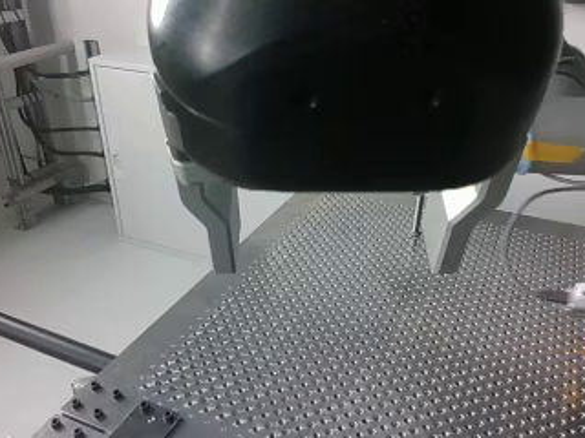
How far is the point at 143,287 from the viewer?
204.8cm

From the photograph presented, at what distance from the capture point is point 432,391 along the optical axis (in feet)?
2.056

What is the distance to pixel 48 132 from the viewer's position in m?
2.424

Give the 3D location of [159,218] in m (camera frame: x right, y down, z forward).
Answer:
(-0.510, -0.003, 2.140)

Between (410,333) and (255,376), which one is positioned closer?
(255,376)

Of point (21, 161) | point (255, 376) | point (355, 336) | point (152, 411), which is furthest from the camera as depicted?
point (21, 161)

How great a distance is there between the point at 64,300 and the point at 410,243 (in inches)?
58.27

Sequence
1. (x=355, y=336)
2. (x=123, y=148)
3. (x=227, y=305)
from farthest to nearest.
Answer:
(x=123, y=148) > (x=227, y=305) > (x=355, y=336)

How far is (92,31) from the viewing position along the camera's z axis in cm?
213.2

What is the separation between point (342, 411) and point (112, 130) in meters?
1.686

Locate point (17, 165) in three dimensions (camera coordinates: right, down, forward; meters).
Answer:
(-1.177, -0.230, 2.396)

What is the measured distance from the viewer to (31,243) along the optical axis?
2305 millimetres

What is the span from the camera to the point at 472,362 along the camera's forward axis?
671 millimetres

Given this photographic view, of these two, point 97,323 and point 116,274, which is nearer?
point 97,323

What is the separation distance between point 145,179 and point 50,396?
82.0cm

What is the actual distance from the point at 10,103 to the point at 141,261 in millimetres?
858

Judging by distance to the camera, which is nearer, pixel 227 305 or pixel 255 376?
pixel 255 376

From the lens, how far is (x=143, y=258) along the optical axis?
2.221m

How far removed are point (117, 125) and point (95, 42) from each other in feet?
1.249

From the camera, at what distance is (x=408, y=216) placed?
1008 millimetres

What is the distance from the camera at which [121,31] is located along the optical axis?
6.837 feet

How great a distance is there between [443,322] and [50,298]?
1.645m

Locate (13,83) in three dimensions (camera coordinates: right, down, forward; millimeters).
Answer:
(-1152, -562, 2326)
